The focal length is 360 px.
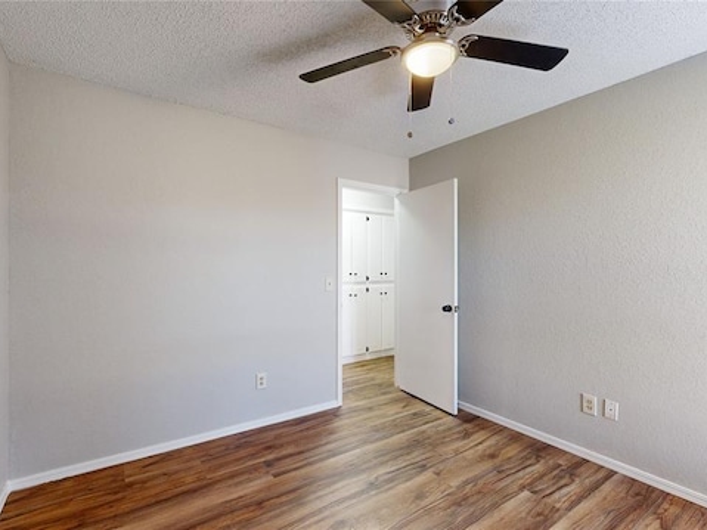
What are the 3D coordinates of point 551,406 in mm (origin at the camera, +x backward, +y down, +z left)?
(-2529, 986, -1372)

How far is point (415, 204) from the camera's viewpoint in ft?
10.9

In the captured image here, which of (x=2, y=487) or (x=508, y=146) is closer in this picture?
(x=2, y=487)

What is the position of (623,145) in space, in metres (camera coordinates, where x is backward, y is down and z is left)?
(-2.18, -0.71, -1.61)

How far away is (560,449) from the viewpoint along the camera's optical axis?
2442mm

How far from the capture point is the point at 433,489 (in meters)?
1.98

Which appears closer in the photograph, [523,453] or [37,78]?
[37,78]

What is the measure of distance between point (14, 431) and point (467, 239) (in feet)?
10.7

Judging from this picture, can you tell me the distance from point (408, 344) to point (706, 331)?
205 cm

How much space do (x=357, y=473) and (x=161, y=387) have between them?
4.46 feet

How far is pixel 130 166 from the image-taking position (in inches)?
86.2

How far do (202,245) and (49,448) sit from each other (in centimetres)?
143

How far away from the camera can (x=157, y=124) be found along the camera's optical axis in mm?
2283

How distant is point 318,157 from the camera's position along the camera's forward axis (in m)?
3.01

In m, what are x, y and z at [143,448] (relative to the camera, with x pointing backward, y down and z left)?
(-2.22, 1.16, 1.34)

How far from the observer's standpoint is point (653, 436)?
81.8 inches

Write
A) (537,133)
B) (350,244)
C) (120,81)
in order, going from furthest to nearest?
(350,244) > (537,133) > (120,81)

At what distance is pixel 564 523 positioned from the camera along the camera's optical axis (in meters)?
1.74

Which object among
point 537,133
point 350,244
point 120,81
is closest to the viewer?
point 120,81

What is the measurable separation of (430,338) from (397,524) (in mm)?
1642

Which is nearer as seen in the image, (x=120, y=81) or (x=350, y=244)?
(x=120, y=81)

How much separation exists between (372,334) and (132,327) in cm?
298

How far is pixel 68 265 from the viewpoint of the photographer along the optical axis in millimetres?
2002
